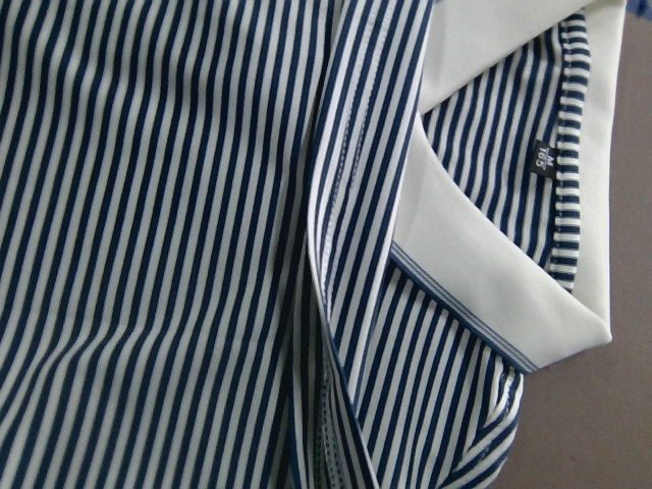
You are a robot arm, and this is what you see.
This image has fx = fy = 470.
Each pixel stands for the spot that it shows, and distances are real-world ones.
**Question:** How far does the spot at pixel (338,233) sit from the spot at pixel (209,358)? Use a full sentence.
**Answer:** The estimated distance from the spot at pixel (338,233) to the spot at pixel (209,358) is 3 in.

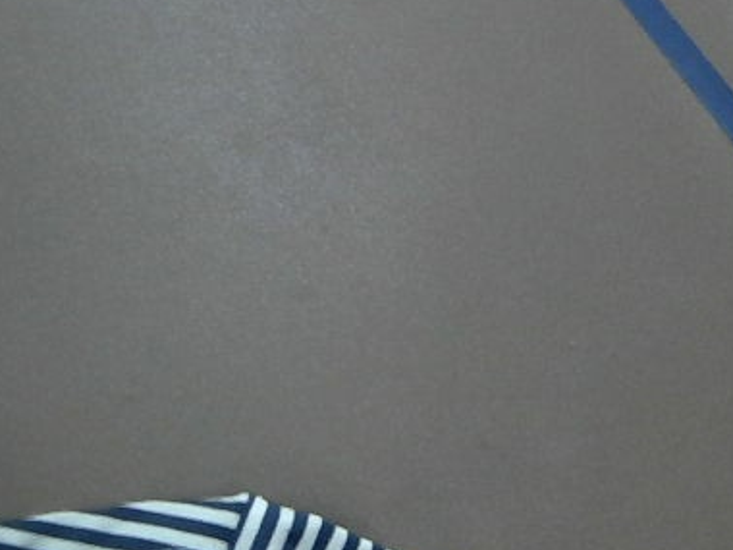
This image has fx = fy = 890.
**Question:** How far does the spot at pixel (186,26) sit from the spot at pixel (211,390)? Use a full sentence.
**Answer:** The estimated distance from the spot at pixel (186,26) to the spot at pixel (211,390) is 4 in.

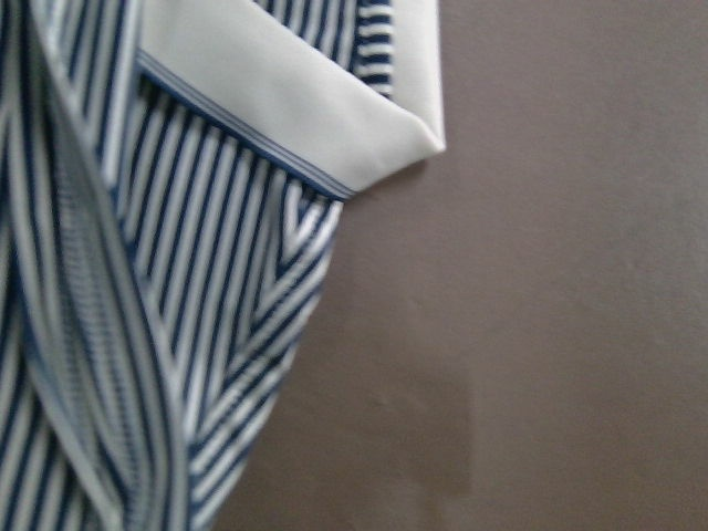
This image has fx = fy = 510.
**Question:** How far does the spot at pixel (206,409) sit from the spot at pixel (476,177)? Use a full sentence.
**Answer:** The estimated distance from the spot at pixel (206,409) to the spot at pixel (476,177) is 5 in.

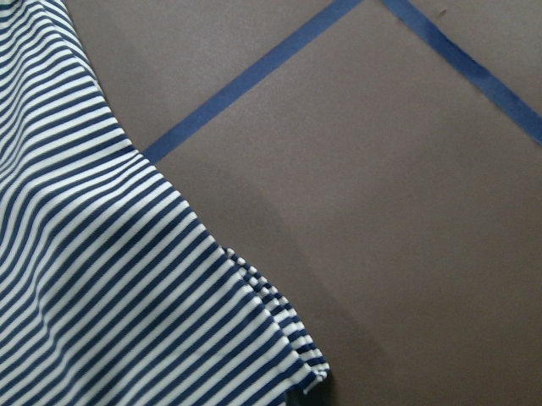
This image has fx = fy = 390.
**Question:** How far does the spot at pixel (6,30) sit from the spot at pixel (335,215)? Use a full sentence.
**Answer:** The estimated distance from the spot at pixel (6,30) to the spot at pixel (335,215) is 8 in.

